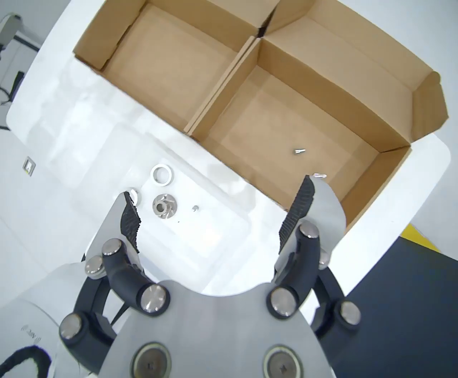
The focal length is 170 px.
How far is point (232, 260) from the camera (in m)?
0.378
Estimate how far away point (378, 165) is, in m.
0.298
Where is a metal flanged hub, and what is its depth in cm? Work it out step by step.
Position in the image: (164, 205)
Edge pixels: (164, 193), (164, 218)
Apparent size = 218 − 193 = 25 px
Actual size ≈ 5.5 cm
Depth = focal length × actual size ÷ apparent size = 170 × 5.5 ÷ 25 = 37.4 cm
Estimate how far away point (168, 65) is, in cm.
37.5
